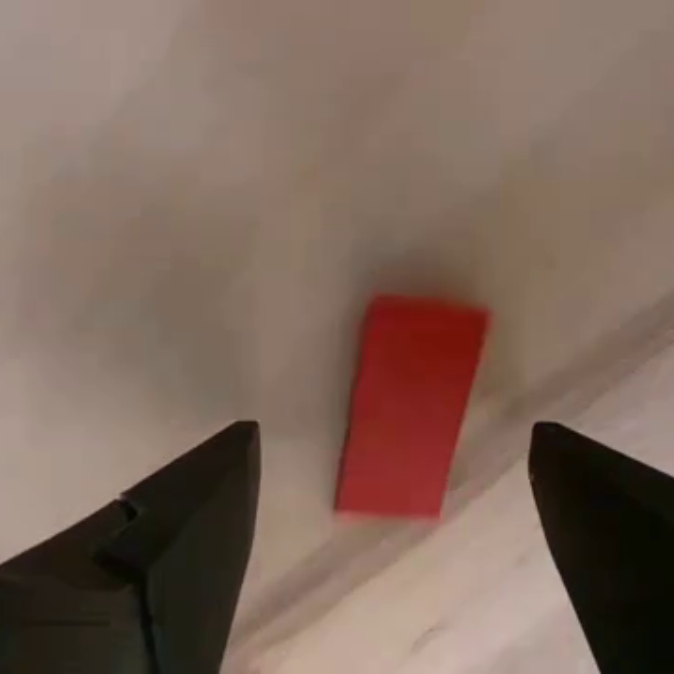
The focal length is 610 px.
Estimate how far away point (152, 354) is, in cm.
10.8
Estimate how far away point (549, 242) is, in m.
0.10
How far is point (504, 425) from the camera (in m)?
0.12
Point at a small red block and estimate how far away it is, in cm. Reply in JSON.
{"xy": [410, 405], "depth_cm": 11.2}
